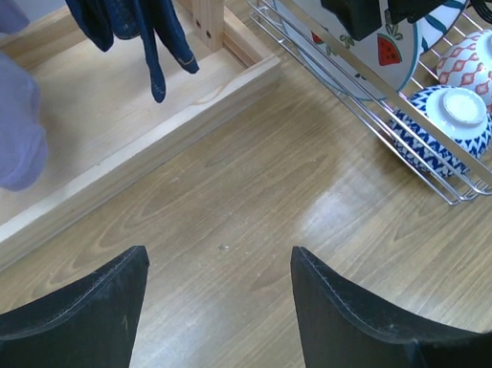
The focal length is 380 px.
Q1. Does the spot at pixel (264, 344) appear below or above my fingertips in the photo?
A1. below

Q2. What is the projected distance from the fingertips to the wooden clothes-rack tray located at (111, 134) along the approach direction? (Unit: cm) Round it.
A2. 29 cm

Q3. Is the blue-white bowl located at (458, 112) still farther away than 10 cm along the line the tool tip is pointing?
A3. yes

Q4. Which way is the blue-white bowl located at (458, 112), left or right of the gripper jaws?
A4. right

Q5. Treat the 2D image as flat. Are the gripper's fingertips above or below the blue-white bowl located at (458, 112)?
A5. below

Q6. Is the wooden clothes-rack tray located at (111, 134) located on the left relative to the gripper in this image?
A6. yes

